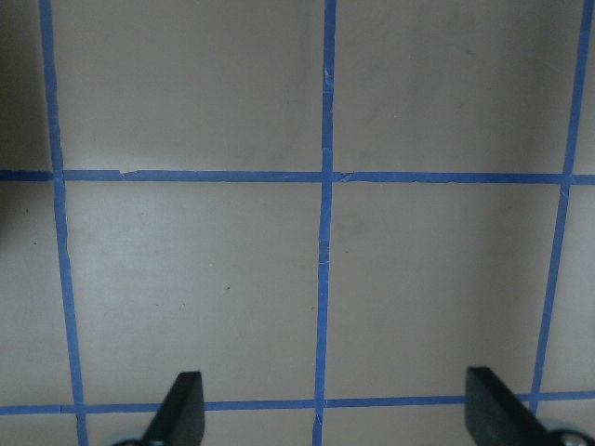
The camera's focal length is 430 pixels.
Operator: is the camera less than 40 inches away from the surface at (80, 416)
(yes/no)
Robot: yes
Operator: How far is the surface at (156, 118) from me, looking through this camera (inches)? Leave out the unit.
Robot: 15.4
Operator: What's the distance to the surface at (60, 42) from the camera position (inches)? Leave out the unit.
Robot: 14.7
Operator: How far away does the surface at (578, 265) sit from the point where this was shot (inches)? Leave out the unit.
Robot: 17.5
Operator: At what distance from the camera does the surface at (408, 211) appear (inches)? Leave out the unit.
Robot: 16.6
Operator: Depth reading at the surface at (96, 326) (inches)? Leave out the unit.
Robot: 16.7
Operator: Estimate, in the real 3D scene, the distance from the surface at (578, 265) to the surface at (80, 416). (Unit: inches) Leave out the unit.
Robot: 21.1
